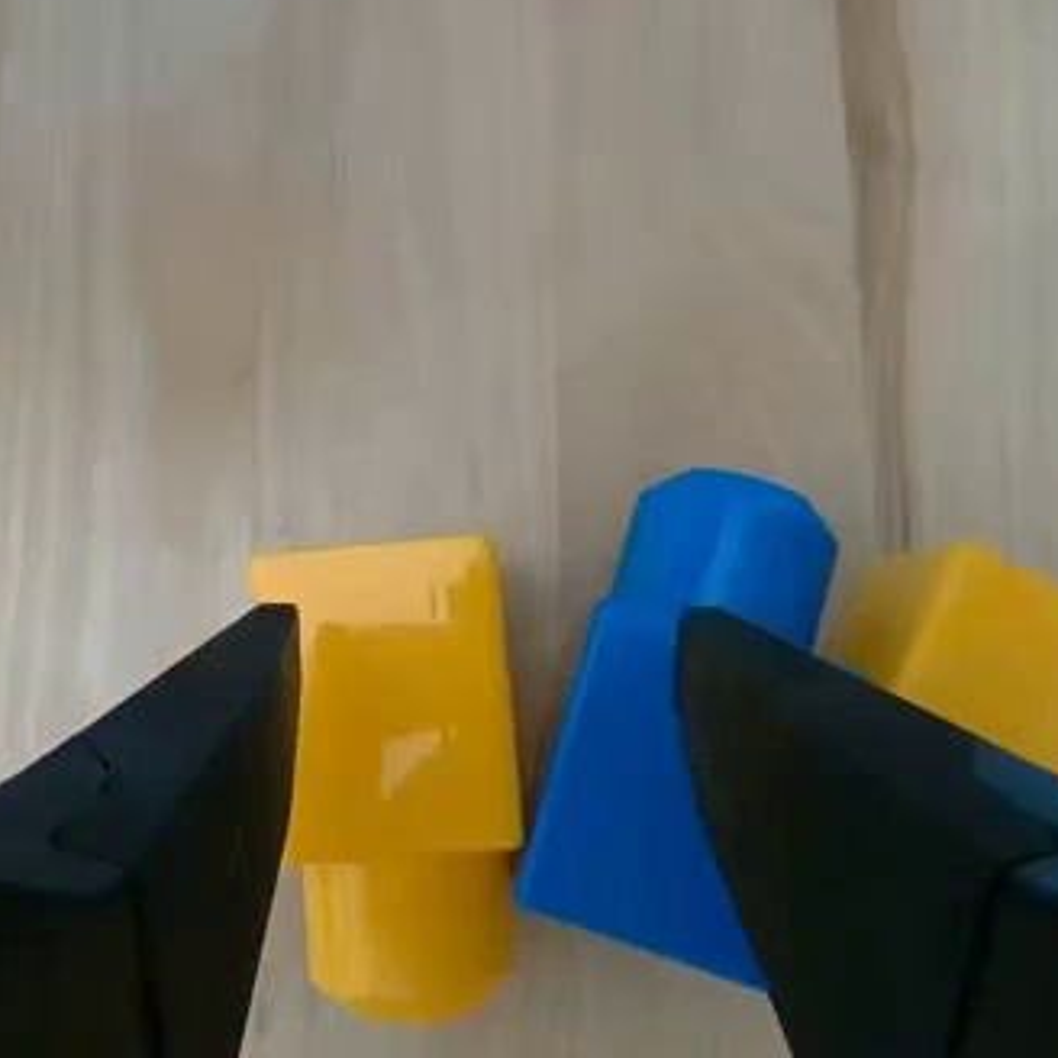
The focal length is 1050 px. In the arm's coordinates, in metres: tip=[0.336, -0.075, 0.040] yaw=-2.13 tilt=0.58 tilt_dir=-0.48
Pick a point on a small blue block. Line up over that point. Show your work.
Small blue block: at (727, 540)
Spot straight below the gripper: (481, 676)
Gap right in the picture ≈ 0.030 m
Gap up in the picture ≈ 0.016 m
Picture right, in the arm's axes = (cos(yaw), sin(yaw)) = (cos(-2.13), sin(-2.13)) = (-0.531, -0.848)
Picture up, in the arm's axes = (-sin(yaw), cos(yaw)) = (0.848, -0.531)
Move = gap right × picture right + gap up × picture up = 0.030 × (-0.531, -0.848) + 0.016 × (0.848, -0.531) = (-0.002, -0.034) m
New position = tip + move = (0.336, -0.075) + (-0.002, -0.034) = (0.334, -0.109) m
Distance to move = √((-0.002)² + (-0.034)²) = 0.034 m
Already lined up (within 0.02 m)? 0.034 ≥ 0.02, so no
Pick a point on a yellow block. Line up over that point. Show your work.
Yellow block: at (978, 640)
Spot straight below the gripper: (481, 676)
Gap right in the picture ≈ 0.057 m
Gap up in the picture ≈ 0.004 m
Picture right, in the arm's axes = (cos(yaw), sin(yaw)) = (cos(-2.13), sin(-2.13)) = (-0.531, -0.848)
Picture up, in the arm's axes = (-sin(yaw), cos(yaw)) = (0.848, -0.531)
Move = gap right × picture right + gap up × picture up = 0.057 × (-0.531, -0.848) + 0.004 × (0.848, -0.531) = (-0.027, -0.050) m
New position = tip + move = (0.336, -0.075) + (-0.027, -0.050) = (0.309, -0.125) m
Distance to move = √((-0.027)² + (-0.050)²) = 0.057 m
Already lined up (within 0.02 m)? 0.057 ≥ 0.02, so no
